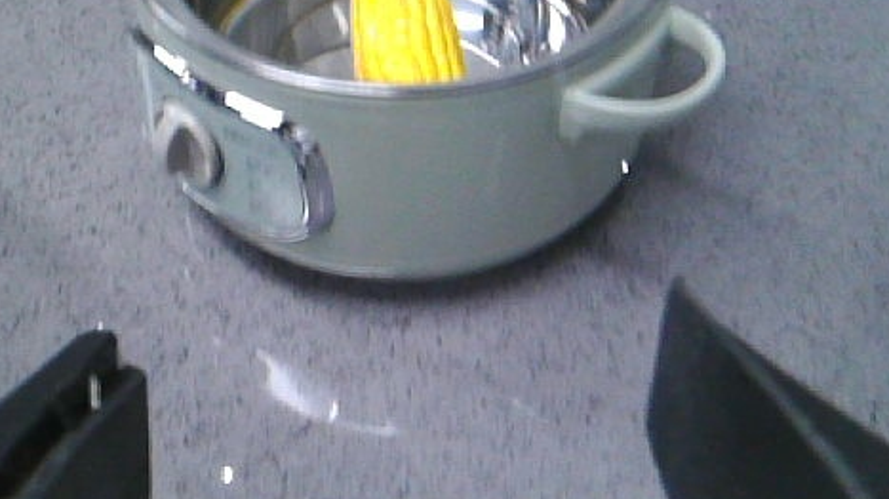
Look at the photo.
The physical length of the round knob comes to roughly 4 centimetres.
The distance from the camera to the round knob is 38 centimetres.
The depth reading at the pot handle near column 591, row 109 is 34 centimetres.
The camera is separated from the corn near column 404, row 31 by 42 centimetres.
